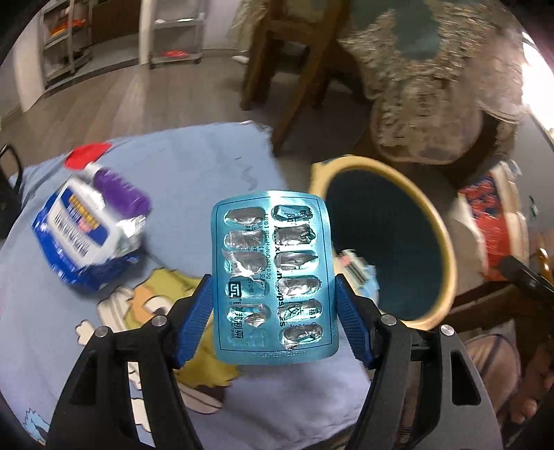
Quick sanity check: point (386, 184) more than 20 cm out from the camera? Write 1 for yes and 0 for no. 1
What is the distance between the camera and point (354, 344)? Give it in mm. 76 mm
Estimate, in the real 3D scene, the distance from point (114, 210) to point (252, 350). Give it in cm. 20.7 cm
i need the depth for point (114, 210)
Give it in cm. 18.8 cm
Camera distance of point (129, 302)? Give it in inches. 6.2 in
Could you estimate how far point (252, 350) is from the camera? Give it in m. 0.096 m
